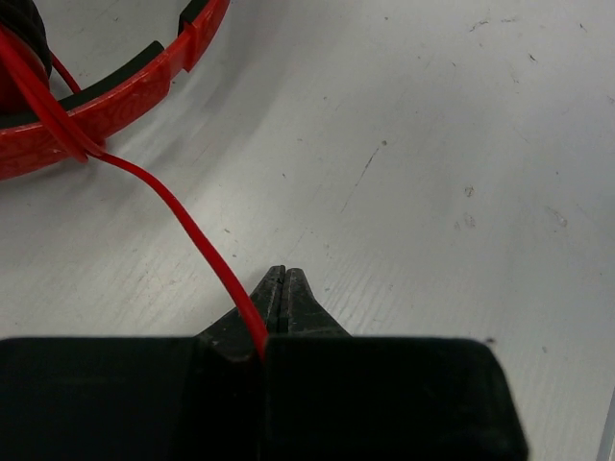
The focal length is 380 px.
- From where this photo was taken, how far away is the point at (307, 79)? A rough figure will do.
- 18 cm
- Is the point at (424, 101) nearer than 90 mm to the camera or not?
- no
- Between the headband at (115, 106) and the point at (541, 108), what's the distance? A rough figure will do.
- 22 cm
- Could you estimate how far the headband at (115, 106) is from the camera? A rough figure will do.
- 12 cm
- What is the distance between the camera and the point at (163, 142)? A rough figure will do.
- 16 cm
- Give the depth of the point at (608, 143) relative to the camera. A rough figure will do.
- 21 cm
